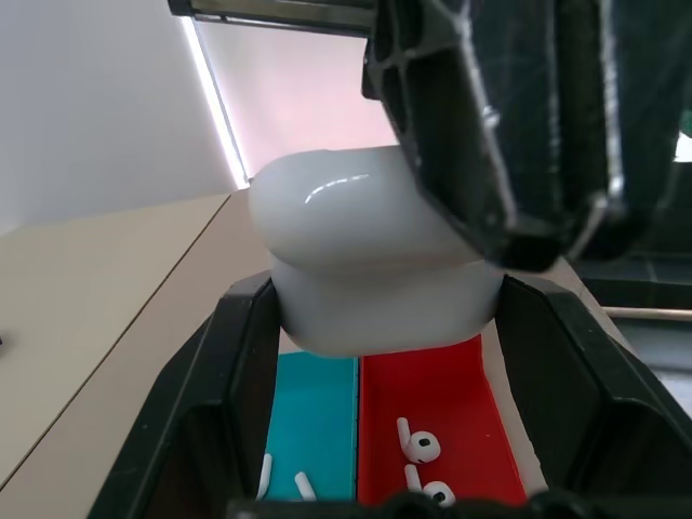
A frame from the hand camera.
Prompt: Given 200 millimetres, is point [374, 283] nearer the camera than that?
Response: yes

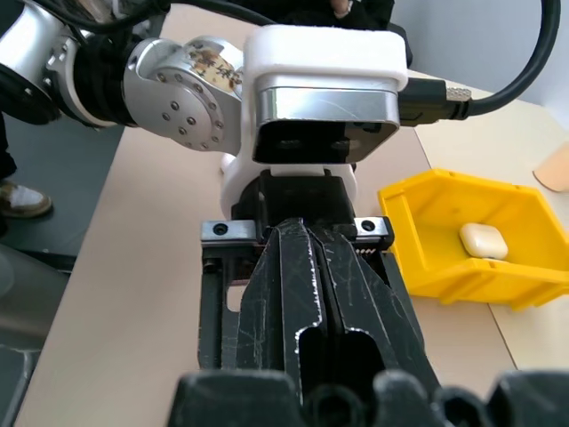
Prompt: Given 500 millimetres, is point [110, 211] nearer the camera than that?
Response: yes

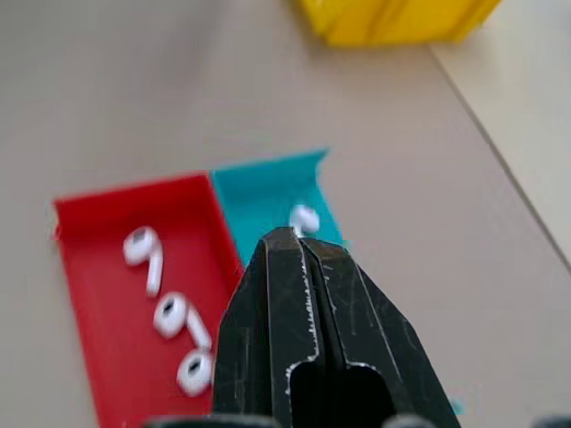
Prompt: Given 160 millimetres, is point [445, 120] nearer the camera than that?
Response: no

